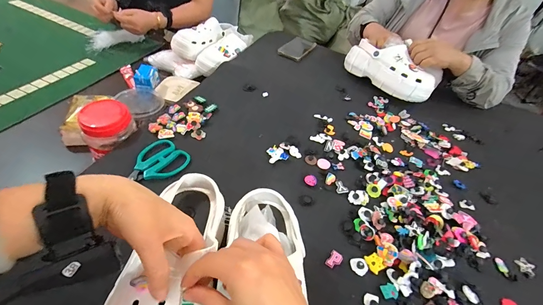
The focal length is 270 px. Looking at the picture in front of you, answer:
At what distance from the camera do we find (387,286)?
1.271 feet

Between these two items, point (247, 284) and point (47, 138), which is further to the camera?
point (47, 138)

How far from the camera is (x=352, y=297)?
37.7cm

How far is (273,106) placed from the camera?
0.651 meters

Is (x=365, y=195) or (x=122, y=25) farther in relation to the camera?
(x=122, y=25)

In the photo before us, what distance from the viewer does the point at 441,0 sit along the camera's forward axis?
2.694ft

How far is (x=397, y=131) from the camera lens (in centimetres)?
65.4

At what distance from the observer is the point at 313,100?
0.695m

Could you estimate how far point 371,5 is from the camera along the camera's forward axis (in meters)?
0.962

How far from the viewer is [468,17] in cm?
80.7

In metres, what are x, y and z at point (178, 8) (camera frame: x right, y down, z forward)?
(-0.343, -0.530, 0.983)

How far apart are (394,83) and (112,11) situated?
0.916 m

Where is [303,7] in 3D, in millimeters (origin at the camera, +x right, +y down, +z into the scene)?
(244, -1112, 2055)

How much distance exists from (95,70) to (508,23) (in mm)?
1243

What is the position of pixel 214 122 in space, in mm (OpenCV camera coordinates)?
(-124, -66, 584)

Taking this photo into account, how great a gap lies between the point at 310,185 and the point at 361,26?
0.664 meters

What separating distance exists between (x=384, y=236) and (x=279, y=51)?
2.042 ft

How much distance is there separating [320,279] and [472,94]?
27.68 inches

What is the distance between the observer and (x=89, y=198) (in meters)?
0.235

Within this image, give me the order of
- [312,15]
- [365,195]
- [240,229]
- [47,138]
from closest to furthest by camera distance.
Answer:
[240,229] < [365,195] < [47,138] < [312,15]

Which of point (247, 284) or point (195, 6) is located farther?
point (195, 6)

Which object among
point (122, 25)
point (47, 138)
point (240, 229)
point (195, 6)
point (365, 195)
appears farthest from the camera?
point (195, 6)

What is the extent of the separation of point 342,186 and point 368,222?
79 mm
